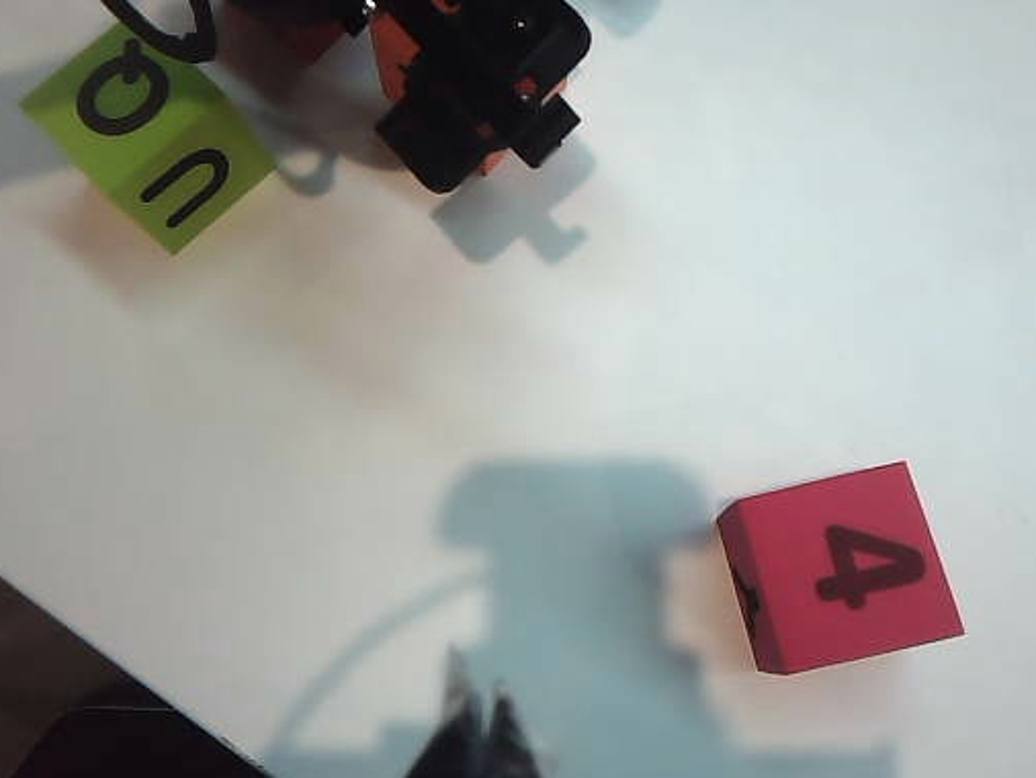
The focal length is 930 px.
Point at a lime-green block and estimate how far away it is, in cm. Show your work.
Position in the image: (152, 130)
Endpoints: (97, 183), (206, 78)
Span in pixels = √((206 - 97)² + (183 - 78)²) = 151 px
Actual span ≈ 5.0 cm
Depth = focal length · actual span / span in pixels = 930 · 5.0 / 151 = 30.8 cm
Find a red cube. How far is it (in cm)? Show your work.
Position in the image: (838, 580)
Endpoints: (737, 593), (934, 547)
Span in pixels = √((934 - 737)² + (593 - 547)²) = 202 px
Actual span ≈ 6.0 cm
Depth = focal length · actual span / span in pixels = 930 · 6.0 / 202 = 27.6 cm
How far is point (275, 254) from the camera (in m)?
0.350
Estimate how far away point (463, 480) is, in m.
0.323
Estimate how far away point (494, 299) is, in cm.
34.2
